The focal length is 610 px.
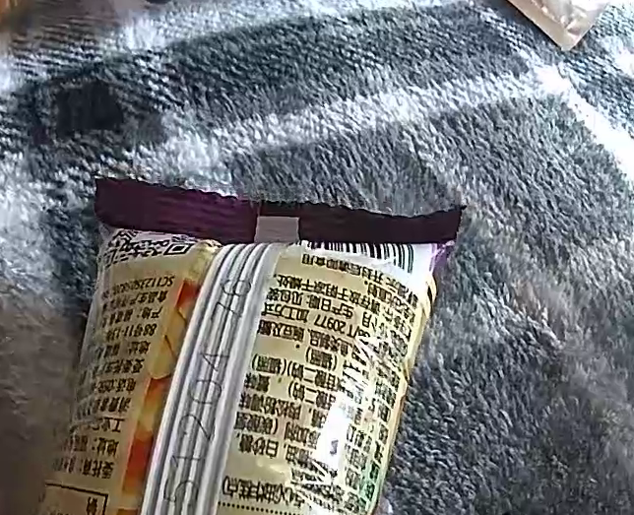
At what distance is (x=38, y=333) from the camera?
0.494ft

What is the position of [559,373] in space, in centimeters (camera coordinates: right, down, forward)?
(7.1, 3.1, 16.4)

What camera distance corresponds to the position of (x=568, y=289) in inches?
7.07

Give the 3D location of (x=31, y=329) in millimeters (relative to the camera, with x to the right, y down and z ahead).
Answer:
(-77, 18, 151)

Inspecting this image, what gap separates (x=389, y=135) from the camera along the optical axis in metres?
0.204

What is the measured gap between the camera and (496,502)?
0.466 ft

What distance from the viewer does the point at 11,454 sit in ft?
0.432

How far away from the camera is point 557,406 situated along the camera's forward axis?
158 mm

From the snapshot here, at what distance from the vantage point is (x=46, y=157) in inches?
7.25

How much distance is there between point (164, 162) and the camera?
0.611 ft

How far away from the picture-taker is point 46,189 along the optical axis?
177 millimetres
